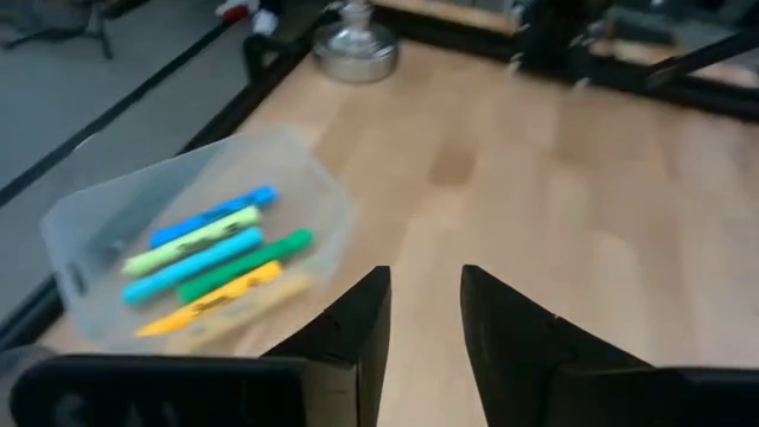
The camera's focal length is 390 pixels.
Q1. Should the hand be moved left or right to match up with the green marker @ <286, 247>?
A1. Left

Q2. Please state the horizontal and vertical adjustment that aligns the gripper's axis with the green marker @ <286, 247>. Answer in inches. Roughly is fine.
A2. Left 4 in; down 4 in

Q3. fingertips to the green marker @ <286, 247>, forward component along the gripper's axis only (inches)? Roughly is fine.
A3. Roughly 9 in

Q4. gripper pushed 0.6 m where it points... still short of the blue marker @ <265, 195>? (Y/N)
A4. N

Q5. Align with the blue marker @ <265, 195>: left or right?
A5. Left

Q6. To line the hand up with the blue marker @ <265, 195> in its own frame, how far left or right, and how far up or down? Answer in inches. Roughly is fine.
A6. Left 5 in; down 2 in

